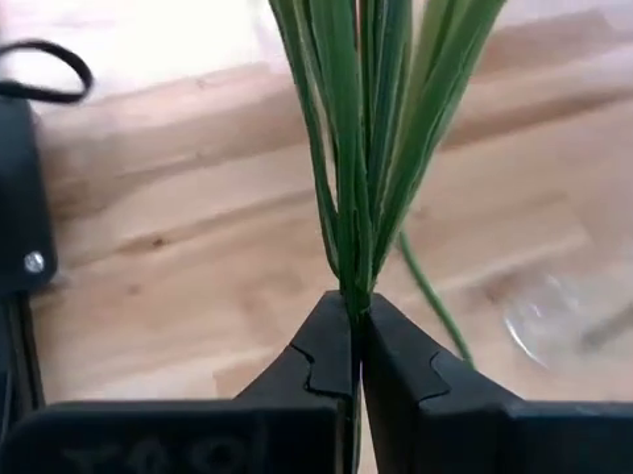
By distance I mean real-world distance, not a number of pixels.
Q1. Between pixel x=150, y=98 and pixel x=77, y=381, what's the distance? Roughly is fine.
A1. 18 cm

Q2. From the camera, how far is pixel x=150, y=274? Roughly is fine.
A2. 24 cm

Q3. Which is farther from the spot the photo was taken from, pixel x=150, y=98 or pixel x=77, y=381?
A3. pixel x=150, y=98

